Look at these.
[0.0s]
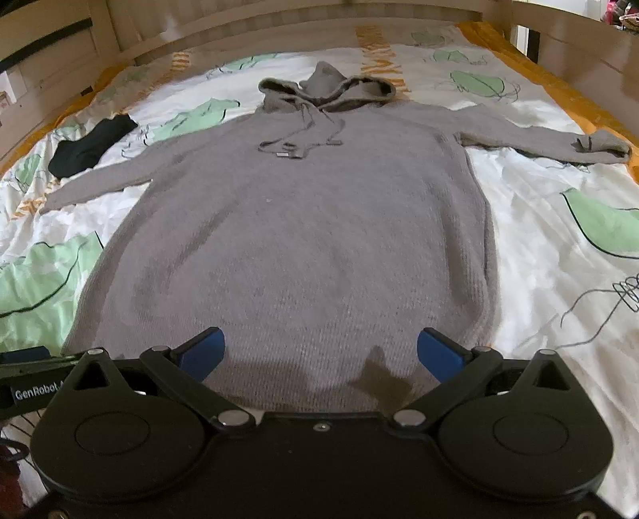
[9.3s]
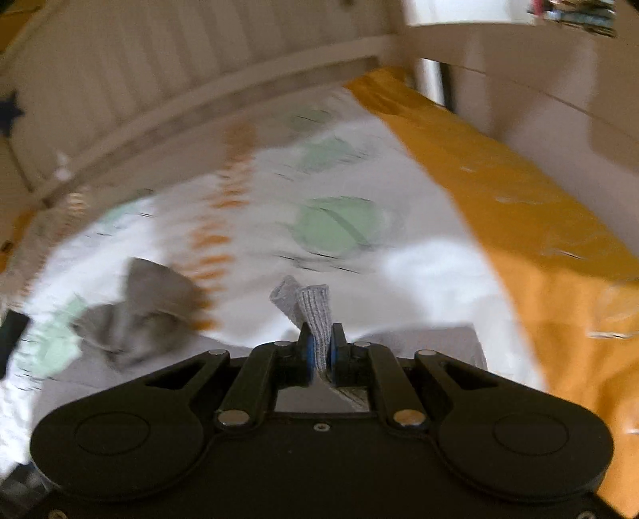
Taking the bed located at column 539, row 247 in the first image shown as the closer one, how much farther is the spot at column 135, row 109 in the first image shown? 54.6 cm.
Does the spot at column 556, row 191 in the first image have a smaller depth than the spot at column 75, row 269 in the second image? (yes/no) Yes.
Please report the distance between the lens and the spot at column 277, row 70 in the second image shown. 85.6 cm.
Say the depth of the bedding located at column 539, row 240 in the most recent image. 27.4 cm.
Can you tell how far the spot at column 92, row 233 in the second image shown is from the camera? 76.4 cm.
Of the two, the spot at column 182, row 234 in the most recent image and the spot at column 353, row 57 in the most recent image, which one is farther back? The spot at column 353, row 57 in the most recent image.
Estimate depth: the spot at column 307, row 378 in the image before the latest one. 19.0 cm.
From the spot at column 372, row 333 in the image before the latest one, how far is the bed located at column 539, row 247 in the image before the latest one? 16.6 cm.
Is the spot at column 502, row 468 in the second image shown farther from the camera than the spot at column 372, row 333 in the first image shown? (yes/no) No.
